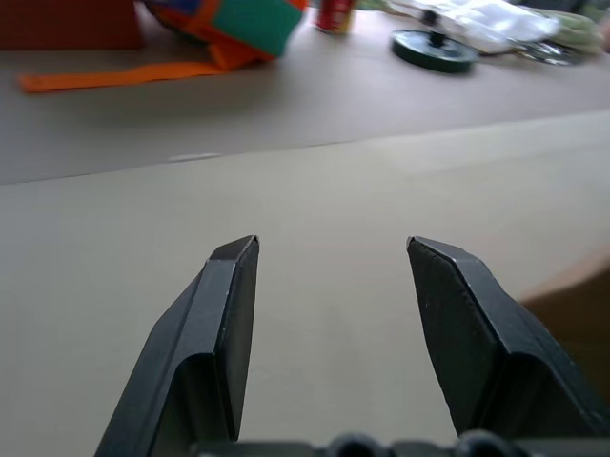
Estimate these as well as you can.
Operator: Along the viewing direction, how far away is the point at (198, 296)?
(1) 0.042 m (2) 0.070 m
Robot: 2
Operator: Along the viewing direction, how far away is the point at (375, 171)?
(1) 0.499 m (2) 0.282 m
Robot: 2
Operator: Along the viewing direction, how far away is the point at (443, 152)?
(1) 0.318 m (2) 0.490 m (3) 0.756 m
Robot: 1
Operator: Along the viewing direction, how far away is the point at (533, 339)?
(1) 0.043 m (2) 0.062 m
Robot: 2
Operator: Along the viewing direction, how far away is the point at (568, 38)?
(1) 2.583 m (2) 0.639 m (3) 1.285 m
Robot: 2
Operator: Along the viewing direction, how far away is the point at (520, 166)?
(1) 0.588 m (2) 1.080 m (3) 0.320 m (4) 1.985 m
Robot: 3
